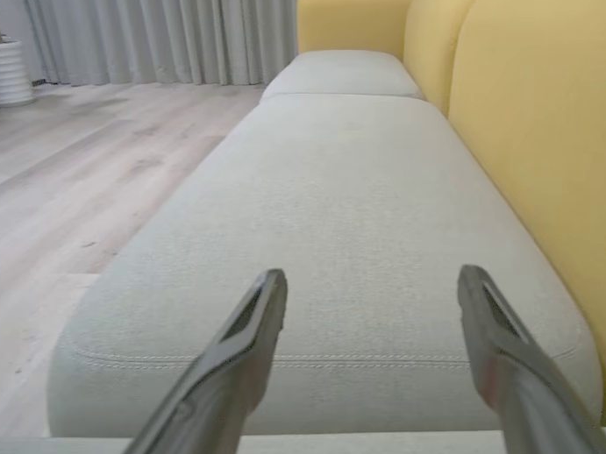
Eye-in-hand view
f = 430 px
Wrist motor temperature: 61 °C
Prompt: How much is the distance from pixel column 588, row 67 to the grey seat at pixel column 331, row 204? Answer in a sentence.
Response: Measured point to point, pixel column 588, row 67 and the grey seat at pixel column 331, row 204 are 36.6 cm apart.

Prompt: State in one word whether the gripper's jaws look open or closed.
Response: Open

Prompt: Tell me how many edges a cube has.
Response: Twelve edges

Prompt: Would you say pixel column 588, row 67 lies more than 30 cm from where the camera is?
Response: yes

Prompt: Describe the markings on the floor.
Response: The floor has a pale wood-grain pattern.

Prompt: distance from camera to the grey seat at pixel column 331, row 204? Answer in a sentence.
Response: The distance between the lens and the grey seat at pixel column 331, row 204 is 58.9 cm.

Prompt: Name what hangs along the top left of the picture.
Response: A grey curtain

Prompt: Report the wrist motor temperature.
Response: The wrist motor temperature is 61 °C.

